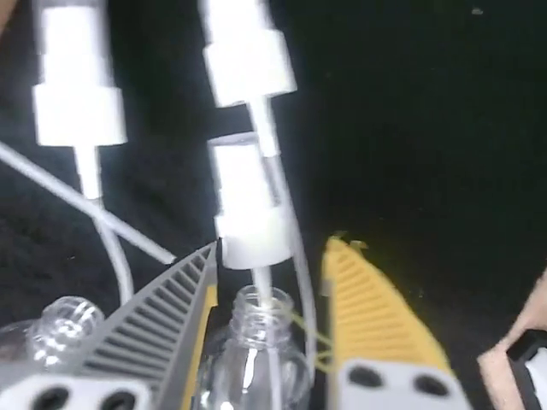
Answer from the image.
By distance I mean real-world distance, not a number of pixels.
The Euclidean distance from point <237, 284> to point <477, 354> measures 101 millimetres.
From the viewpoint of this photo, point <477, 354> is 156 millimetres away.
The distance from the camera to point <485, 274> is 149 millimetres.
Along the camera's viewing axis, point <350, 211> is 146 millimetres out.
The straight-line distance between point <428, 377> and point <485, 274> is 89 millimetres.
